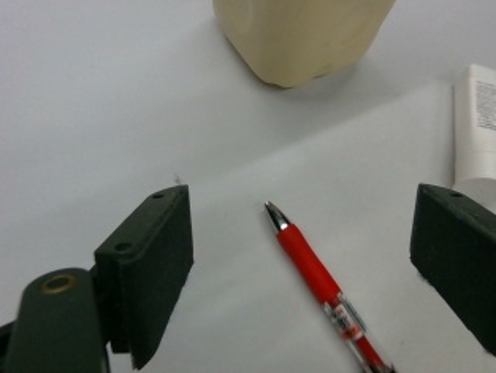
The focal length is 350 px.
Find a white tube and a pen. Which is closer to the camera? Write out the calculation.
White tube: at (479, 184), depth ≈ 18.3 cm
Pen: at (324, 286), depth ≈ 15.6 cm
Depths: 15.6 < 18.3
Closer: pen
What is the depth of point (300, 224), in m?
0.177
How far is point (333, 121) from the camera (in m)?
0.207
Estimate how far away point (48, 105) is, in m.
0.182
